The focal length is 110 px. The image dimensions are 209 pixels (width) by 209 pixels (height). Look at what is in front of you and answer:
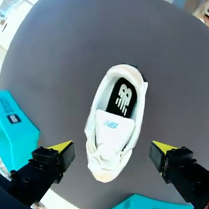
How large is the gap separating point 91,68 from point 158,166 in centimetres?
26.7

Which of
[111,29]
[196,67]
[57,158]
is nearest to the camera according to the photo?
[57,158]

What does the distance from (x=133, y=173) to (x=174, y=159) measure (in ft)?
0.873

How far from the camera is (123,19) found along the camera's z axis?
24.1 centimetres

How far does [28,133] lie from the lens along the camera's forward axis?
299mm

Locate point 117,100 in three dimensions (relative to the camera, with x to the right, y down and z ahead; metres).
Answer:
(0.026, -0.008, 0.219)

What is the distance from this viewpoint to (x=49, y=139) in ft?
1.097

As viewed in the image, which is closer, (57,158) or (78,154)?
(57,158)

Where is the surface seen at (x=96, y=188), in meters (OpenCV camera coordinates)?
(-0.037, 0.301, 0.298)

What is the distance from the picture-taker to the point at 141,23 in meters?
0.228

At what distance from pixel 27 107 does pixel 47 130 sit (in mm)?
144

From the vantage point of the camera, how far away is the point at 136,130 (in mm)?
163

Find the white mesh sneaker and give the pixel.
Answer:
[116, 120]

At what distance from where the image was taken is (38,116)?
342mm

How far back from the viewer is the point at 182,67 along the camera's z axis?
0.210m

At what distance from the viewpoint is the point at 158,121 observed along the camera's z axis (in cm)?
23.7

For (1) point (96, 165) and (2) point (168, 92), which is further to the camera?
(2) point (168, 92)

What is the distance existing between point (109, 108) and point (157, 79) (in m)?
0.137
